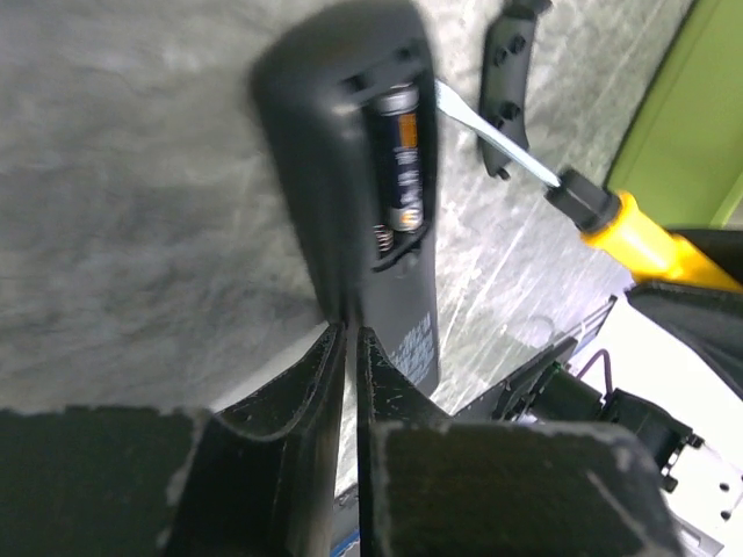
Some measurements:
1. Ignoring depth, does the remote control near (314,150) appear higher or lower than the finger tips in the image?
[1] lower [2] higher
2
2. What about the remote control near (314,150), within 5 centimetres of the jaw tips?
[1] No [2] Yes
1
